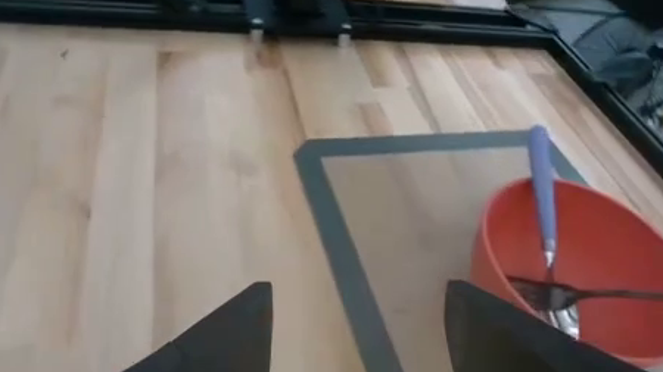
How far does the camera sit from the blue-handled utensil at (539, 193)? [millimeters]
I'd estimate 349 millimeters.
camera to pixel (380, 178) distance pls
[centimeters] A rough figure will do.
It's about 44 centimeters away.
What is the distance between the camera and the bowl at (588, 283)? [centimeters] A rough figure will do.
Somewhere near 37 centimeters.
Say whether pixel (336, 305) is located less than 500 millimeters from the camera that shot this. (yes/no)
yes
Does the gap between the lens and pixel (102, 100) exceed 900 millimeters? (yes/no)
no
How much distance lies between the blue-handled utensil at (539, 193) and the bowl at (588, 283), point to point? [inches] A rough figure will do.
~4 inches
